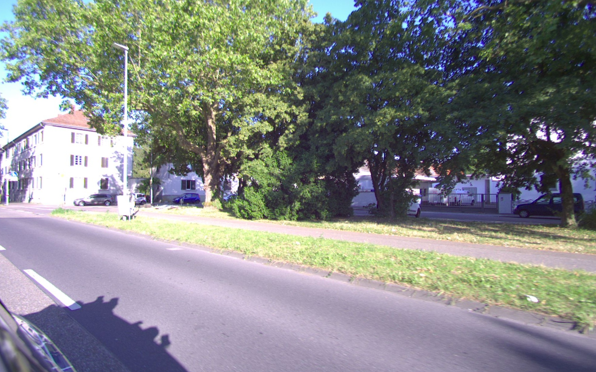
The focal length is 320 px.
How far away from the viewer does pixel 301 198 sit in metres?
15.9

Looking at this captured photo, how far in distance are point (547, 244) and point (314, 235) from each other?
7146mm

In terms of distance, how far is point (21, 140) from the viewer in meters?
48.0

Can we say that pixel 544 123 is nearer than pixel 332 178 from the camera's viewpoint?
Yes

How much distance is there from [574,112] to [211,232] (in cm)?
1176

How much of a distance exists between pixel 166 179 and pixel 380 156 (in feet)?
131

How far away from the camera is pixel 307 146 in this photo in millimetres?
17439

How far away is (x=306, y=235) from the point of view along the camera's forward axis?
11.7m

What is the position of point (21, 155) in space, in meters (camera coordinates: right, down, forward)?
(-42.56, -4.56, 47.74)

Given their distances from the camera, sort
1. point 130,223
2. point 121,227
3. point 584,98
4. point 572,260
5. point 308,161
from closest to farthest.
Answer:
point 572,260, point 584,98, point 121,227, point 130,223, point 308,161

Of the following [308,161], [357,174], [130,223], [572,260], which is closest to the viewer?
[572,260]

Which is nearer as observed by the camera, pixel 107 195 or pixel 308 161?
pixel 308 161

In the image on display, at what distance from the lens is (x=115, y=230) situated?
41.8 ft

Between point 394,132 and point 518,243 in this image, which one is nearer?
point 518,243

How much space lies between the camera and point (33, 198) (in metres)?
41.3

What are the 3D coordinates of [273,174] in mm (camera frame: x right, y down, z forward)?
(-1295, -622, 16821)

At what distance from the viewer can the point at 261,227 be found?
1438 centimetres

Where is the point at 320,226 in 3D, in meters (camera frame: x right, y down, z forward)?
(1.04, 1.78, 14.53)

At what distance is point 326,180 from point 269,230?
198 inches

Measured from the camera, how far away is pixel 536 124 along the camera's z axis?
32.0ft

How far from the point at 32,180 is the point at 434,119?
5034 centimetres

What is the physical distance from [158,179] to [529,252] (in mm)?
52565

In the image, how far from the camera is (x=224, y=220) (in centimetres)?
1783
